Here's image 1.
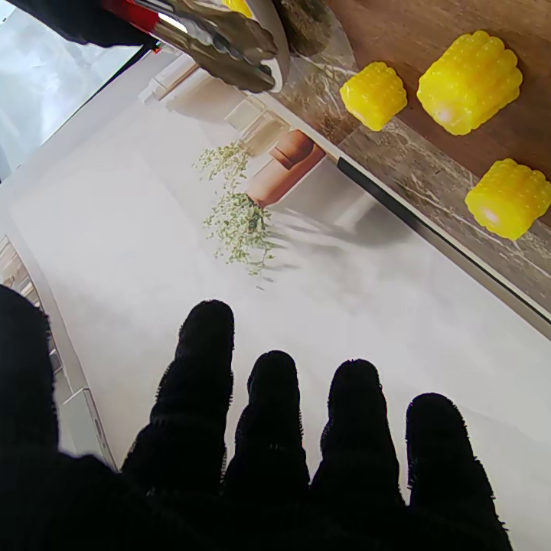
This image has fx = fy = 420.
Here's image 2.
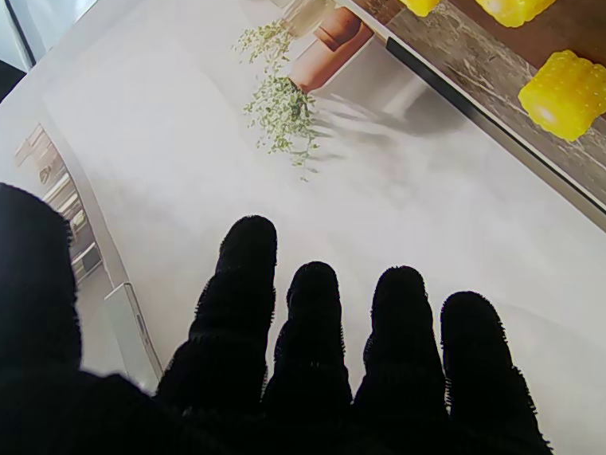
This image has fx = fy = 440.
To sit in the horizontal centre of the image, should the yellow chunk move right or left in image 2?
left

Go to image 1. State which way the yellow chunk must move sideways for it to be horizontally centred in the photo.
left

